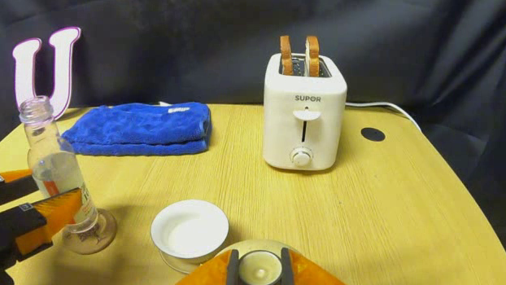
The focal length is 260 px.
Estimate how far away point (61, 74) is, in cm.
56.6
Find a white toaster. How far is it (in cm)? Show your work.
Pixel: (304, 99)
Edge pixels: (263, 110), (342, 114)
Apparent span = sqrt((342 - 263)^2 + (114 - 110)^2) = 79 px
Actual span: about 11.8 cm
Depth = focal length * actual span / apparent span = 260 * 11.8 / 79 = 38.8 cm
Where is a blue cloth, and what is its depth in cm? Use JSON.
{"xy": [124, 129], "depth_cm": 52.1}
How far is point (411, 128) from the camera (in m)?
0.567
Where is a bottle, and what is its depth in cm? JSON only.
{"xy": [87, 235], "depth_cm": 28.6}
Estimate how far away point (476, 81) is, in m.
0.511
